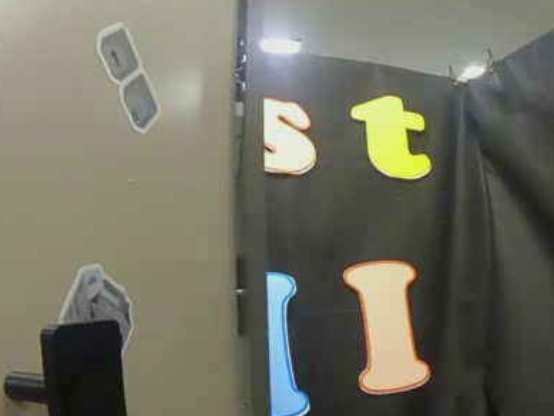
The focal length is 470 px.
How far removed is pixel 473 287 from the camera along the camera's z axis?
100.3cm

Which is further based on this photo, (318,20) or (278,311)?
(318,20)

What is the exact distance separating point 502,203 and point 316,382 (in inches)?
26.29

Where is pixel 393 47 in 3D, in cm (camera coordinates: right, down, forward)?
(35.1, -59.8, 133.2)

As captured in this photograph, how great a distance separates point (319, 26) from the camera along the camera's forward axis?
4.361 feet

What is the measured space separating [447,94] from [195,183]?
3.858 ft

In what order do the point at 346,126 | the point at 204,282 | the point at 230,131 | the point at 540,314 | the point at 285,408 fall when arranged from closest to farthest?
the point at 204,282
the point at 230,131
the point at 285,408
the point at 540,314
the point at 346,126

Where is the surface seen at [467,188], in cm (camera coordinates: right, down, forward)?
(48.7, -7.9, 110.8)

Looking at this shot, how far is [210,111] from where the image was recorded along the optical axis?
31.7cm

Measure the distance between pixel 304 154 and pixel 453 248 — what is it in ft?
1.429

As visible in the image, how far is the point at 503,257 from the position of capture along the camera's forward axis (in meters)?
0.976

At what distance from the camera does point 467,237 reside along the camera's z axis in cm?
105.6

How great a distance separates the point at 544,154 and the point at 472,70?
1.673 ft

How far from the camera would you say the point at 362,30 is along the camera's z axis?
1.331 meters

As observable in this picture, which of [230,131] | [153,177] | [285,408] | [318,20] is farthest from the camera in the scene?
[318,20]

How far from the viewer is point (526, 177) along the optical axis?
947mm

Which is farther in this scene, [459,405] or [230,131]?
[459,405]

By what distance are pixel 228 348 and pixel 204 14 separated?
28.6 centimetres

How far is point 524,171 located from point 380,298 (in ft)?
1.599

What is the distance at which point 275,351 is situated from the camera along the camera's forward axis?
0.759 meters

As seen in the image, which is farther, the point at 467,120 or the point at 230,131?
the point at 467,120

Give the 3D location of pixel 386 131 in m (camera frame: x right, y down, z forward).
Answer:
(0.275, -0.234, 1.141)

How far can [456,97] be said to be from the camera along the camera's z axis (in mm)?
1242
